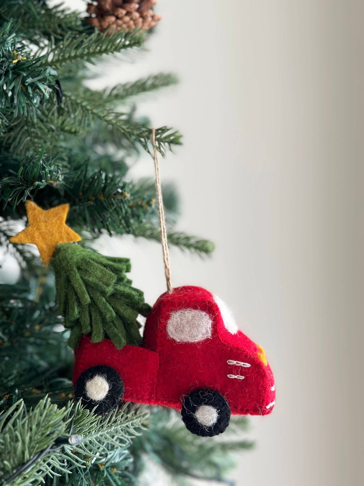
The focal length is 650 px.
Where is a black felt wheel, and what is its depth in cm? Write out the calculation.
Position in the image: (206, 412)
Edge pixels: (185, 397), (225, 427)
Size in pixels = sqrt((225 - 185)^2 + (427 - 397)^2) = 50 px
True size: about 2.3 cm
Distance from the camera = focal length * true size / size in pixels = 650 * 2.3 / 50 = 29.9 cm
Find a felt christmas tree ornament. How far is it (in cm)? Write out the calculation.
Position in the image: (169, 341)
Edge pixels: (21, 232), (264, 414)
Size in pixels = sqrt((264 - 21)^2 + (414 - 232)^2) = 304 px
True size: about 14.6 cm
Distance from the camera = focal length * true size / size in pixels = 650 * 14.6 / 304 = 31.2 cm
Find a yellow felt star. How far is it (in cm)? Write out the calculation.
Position in the image: (46, 229)
Edge pixels: (10, 238), (69, 226)
Size in pixels = sqrt((69 - 10)^2 + (238 - 226)^2) = 60 px
True size: about 3.1 cm
Distance from the camera = focal length * true size / size in pixels = 650 * 3.1 / 60 = 33.6 cm
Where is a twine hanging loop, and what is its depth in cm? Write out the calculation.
Position in the image: (162, 217)
Edge pixels: (153, 128), (169, 293)
Size in pixels = sqrt((169 - 153)^2 + (293 - 128)^2) = 166 px
True size: about 8.6 cm
Distance from the camera = focal length * true size / size in pixels = 650 * 8.6 / 166 = 33.7 cm
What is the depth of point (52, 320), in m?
0.39
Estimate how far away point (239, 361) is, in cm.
30.9
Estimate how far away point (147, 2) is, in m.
0.37
